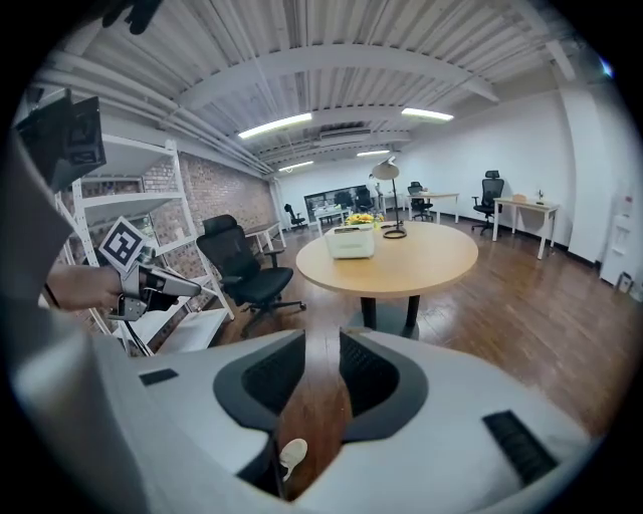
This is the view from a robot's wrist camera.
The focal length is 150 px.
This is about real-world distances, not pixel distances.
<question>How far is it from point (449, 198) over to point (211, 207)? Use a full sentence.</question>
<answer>Measured in 3D, the distance from point (449, 198) to point (211, 207) is 18.5 feet.</answer>
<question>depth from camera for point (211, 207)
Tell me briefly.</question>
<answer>The camera is separated from point (211, 207) by 7.7 feet.</answer>
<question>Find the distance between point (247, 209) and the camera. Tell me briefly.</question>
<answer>Looking through the camera, point (247, 209) is about 12.5 feet away.</answer>
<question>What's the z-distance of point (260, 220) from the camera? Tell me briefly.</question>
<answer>Point (260, 220) lies at roughly 15.2 feet from the camera.</answer>
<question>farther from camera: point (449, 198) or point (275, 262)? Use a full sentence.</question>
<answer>Measured from the camera, the farther of point (449, 198) and point (275, 262) is point (449, 198).</answer>
